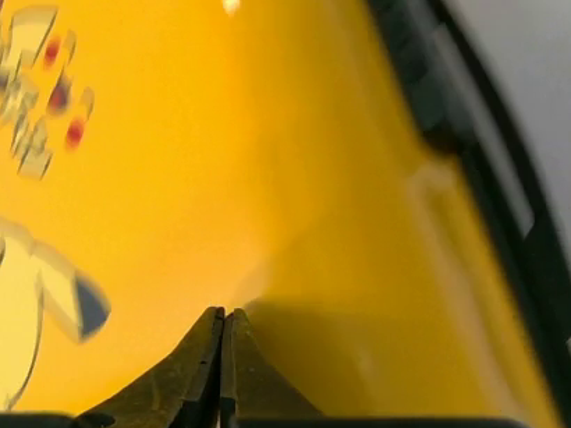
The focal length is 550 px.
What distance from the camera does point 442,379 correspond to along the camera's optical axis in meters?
0.129

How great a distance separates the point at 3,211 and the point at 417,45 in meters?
0.158

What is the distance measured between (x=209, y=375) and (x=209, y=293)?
5.7cm

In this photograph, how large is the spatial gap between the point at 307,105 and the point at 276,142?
1.3 centimetres

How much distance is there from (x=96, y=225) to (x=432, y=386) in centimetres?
11.4

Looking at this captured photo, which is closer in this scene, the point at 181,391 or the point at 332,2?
the point at 181,391

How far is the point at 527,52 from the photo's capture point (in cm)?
34.6

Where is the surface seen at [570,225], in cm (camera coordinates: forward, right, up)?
(31.8, 16.0, -0.7)

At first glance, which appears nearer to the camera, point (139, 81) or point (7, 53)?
point (139, 81)

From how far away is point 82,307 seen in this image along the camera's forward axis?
17.5 centimetres

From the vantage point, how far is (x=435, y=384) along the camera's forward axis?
0.421 ft

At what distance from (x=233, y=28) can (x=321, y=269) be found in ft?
0.239

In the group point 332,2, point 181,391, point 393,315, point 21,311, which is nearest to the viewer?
point 181,391

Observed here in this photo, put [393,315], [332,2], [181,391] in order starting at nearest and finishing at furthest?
1. [181,391]
2. [393,315]
3. [332,2]

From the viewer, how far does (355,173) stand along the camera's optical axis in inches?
5.55

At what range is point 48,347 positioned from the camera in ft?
0.597

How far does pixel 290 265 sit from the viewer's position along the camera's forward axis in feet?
0.453

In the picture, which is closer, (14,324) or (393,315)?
(393,315)

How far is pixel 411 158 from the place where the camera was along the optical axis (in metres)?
0.150

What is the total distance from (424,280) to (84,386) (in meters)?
0.113

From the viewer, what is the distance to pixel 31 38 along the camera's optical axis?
0.673 ft

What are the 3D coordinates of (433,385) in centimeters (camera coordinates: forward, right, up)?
(12.8, 3.5, -4.0)

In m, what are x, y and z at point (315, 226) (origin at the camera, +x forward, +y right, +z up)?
(0.138, 0.007, -0.003)
